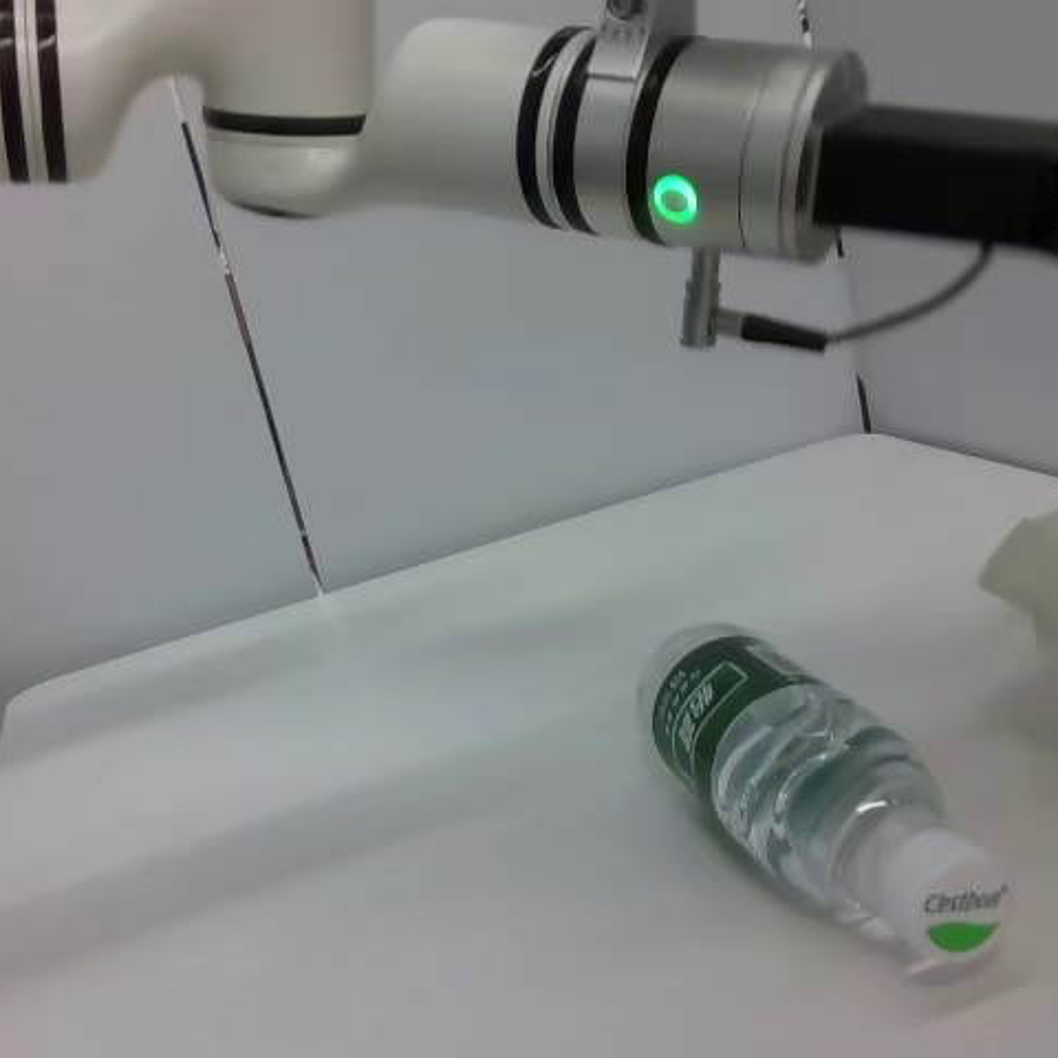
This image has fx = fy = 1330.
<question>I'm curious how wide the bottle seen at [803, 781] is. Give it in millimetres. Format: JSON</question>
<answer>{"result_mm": 61}</answer>
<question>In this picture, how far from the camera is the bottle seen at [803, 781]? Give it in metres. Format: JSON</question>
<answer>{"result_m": 0.396}</answer>
